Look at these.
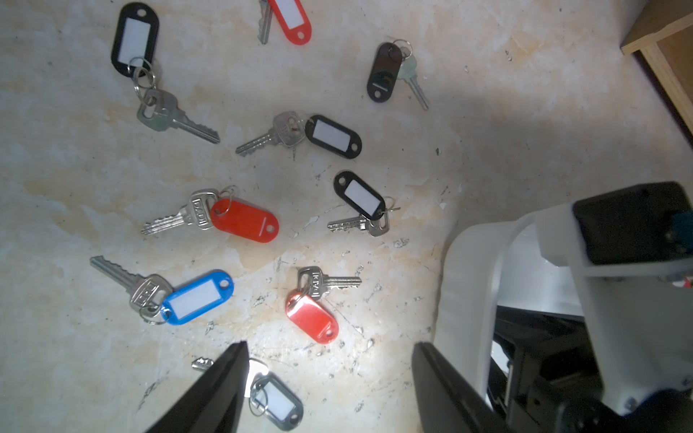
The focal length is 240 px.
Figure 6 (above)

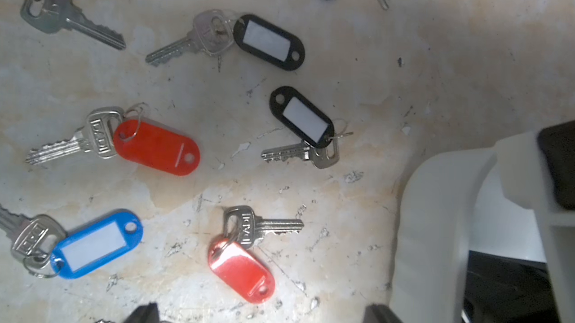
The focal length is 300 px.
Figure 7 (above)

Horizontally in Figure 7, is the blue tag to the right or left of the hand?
left

